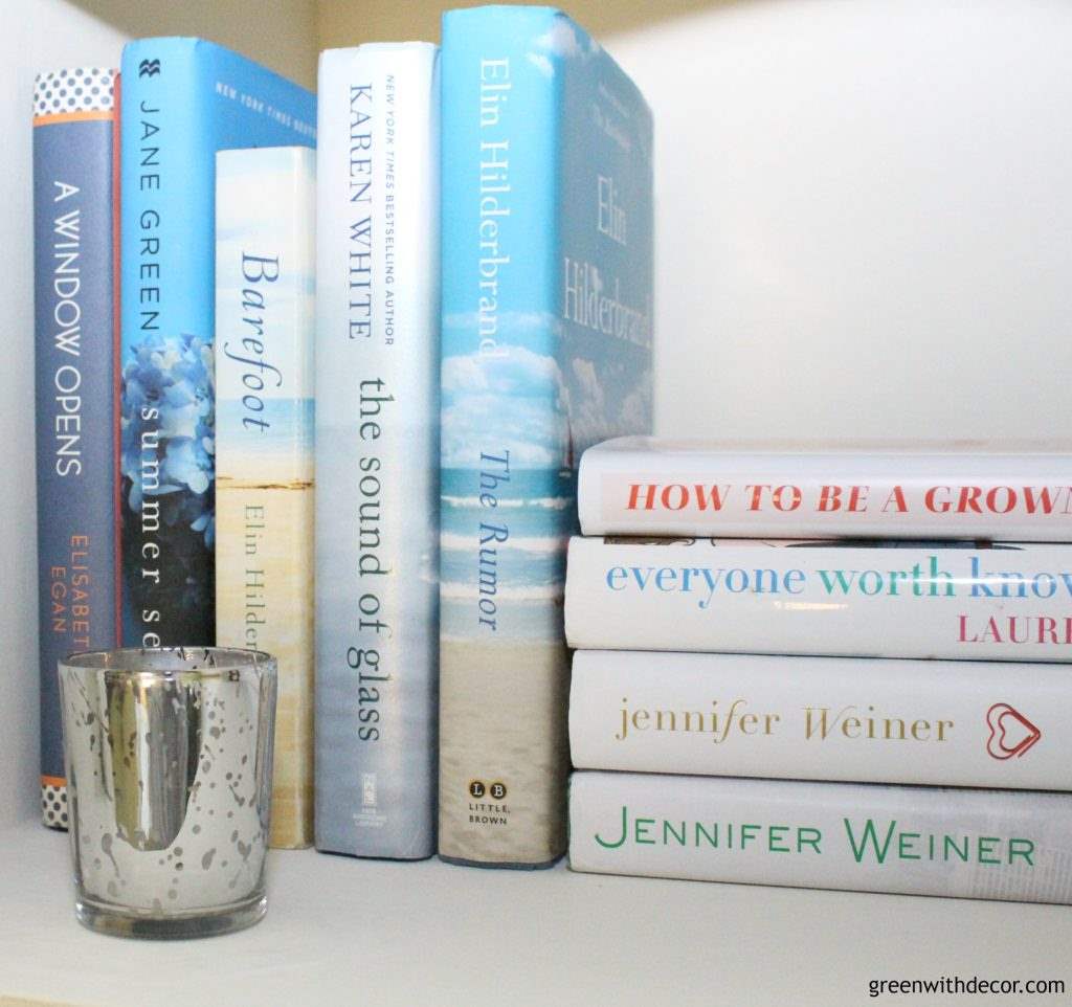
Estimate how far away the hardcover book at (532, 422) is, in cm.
58.6
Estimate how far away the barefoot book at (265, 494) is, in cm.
62.1
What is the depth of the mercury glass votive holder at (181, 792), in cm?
49.8
